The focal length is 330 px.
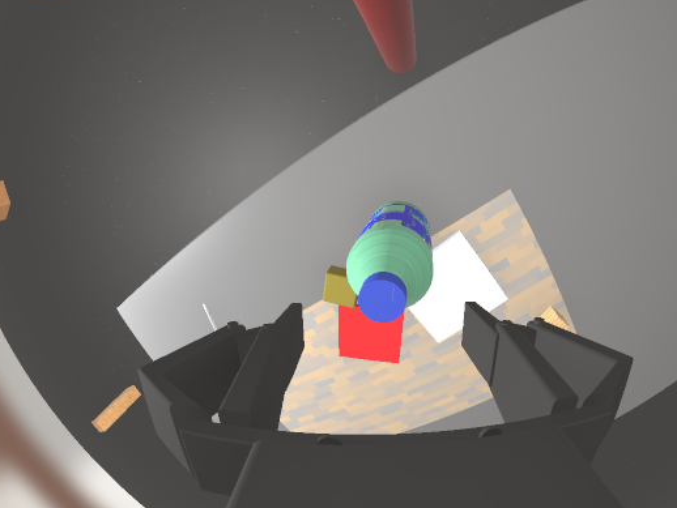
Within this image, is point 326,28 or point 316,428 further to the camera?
point 326,28

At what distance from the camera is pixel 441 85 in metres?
0.287

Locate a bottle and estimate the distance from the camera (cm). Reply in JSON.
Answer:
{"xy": [391, 261], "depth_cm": 21.8}

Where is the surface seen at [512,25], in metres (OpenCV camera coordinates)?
(0.485, -0.648, 0.691)

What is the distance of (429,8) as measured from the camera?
736mm

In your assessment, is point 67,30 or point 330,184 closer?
point 330,184

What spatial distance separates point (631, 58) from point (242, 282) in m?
0.548

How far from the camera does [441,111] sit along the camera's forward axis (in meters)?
0.297

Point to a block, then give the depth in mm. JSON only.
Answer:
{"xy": [339, 287], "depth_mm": 361}

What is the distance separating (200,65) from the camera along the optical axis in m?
0.948

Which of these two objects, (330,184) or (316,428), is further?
(316,428)

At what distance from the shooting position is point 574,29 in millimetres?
226

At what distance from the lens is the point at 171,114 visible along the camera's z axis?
1032 mm

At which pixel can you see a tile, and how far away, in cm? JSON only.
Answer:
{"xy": [455, 287], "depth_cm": 34.4}

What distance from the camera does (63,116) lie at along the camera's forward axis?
3.865 ft

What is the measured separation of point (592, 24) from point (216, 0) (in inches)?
44.53

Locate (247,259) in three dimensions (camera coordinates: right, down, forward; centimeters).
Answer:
(-11.4, 0.7, 40.6)

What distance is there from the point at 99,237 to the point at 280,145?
107.2 cm

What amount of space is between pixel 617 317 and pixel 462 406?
9.62 inches

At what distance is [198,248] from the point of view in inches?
16.58
